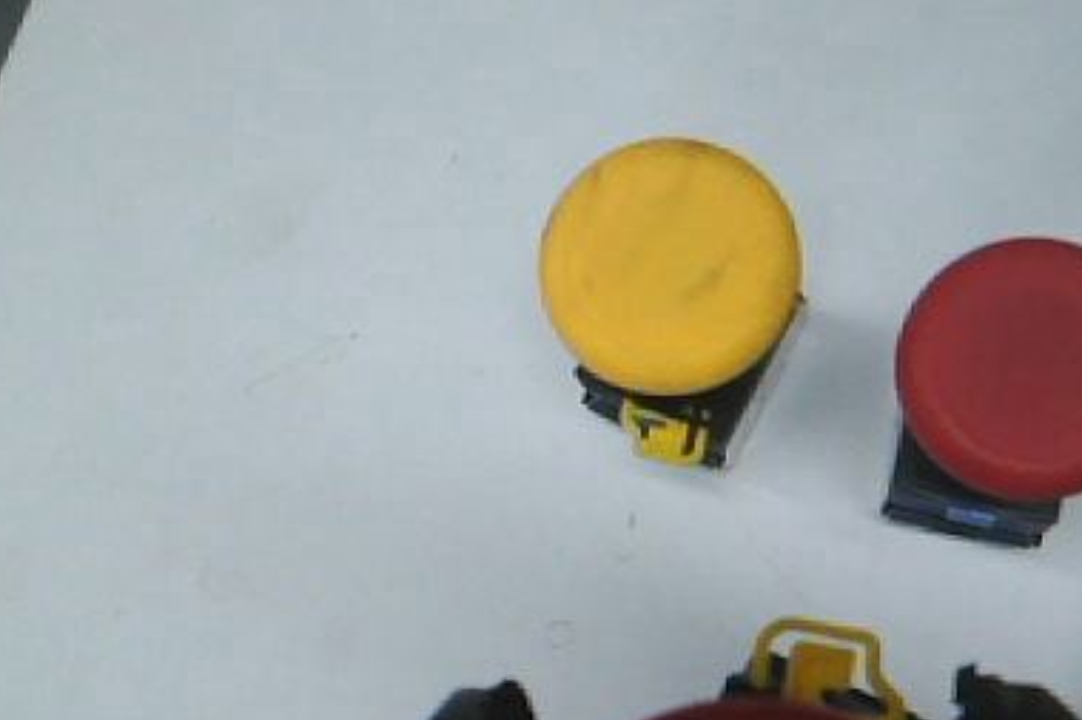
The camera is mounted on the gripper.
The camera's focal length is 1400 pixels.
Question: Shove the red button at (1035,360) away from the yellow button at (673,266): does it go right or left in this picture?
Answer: right

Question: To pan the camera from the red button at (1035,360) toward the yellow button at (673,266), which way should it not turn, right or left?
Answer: right

